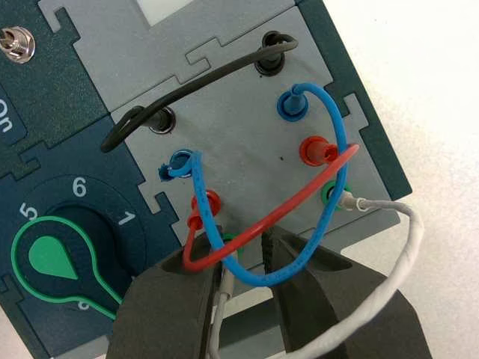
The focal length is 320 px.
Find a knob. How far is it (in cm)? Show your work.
Location: (63, 257)
Edge pixels: (14, 240), (124, 269)
Size in pixels = sqrt((124 - 14)^2 + (269 - 240)^2) = 114 px
Physical size ≈ 5.2 cm
Depth = focal length * physical size / size in pixels = 320 * 5.2 / 114 = 14.6 cm
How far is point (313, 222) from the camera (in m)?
0.153
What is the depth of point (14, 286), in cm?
17.4
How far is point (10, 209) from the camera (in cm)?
16.7
